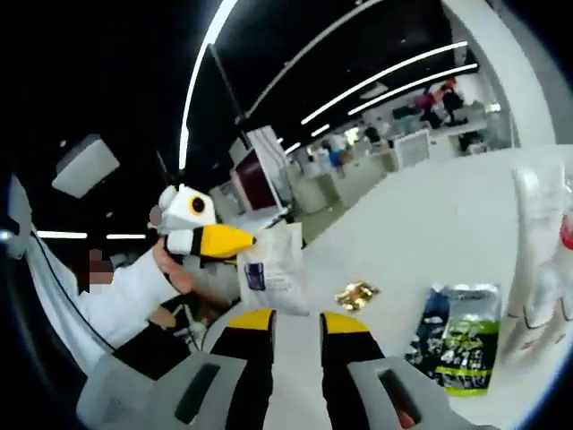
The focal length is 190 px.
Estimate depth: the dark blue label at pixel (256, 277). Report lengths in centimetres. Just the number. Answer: 13.4
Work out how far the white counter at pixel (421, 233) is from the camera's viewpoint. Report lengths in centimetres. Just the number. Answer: 36.3
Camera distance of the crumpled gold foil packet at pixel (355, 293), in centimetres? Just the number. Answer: 31.2
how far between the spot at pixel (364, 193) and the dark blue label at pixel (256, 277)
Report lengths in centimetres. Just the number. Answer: 267.5
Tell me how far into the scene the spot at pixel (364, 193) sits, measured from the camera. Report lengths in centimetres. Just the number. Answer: 257.9
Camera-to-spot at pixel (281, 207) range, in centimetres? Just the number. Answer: 63.2
